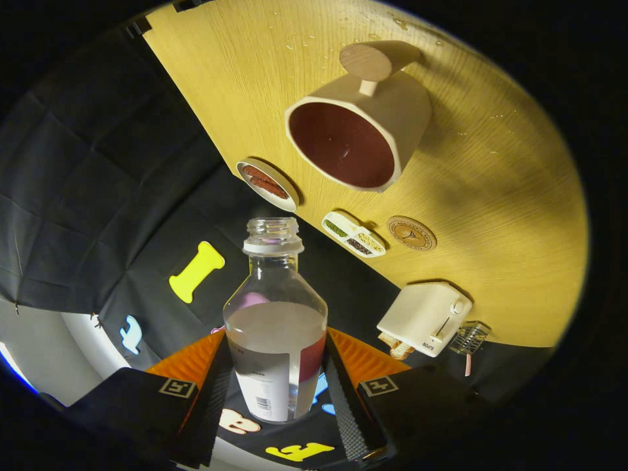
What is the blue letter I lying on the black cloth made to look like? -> The letter I there is yellow, not blue.
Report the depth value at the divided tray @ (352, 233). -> 490 mm
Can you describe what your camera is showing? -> My gripper is holding a clear plastic bottle near a wooden table with a pot, small dishes and a toaster on it, with colourful letters on black fabric beyond.
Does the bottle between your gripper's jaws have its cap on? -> No, the bottle is open with no cap on it.
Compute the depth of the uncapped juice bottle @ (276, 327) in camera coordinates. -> 100 mm
